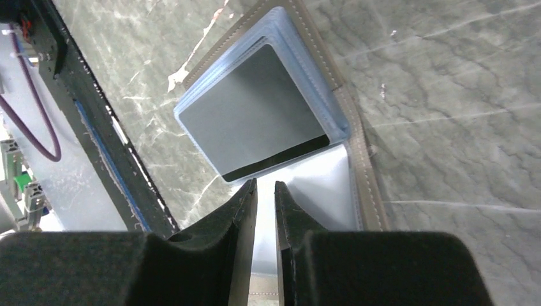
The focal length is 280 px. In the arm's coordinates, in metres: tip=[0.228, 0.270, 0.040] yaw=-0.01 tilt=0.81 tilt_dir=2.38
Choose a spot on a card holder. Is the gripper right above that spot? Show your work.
Card holder: at (259, 116)
Going straight down, the gripper lands at: (294, 169)
Gap right in the image ≈ -0.004 m
Gap up in the image ≈ 0.037 m
Image right, in the arm's axes = (cos(yaw), sin(yaw)) = (cos(-0.01), sin(-0.01)) = (1.000, -0.010)
Image up, in the arm's axes = (-sin(yaw), cos(yaw)) = (0.010, 1.000)
Move = gap right * image right + gap up * image up = -0.004 * (1.000, -0.010) + 0.037 * (0.010, 1.000) = (-0.004, 0.037) m
New position = tip + move = (0.228, 0.270) + (-0.004, 0.037) = (0.224, 0.307) m
Length of the move = sqrt((-0.004)^2 + 0.037^2) = 0.037 m
Lined up (within 0.02 m)? 0.037 >= 0.02, so no
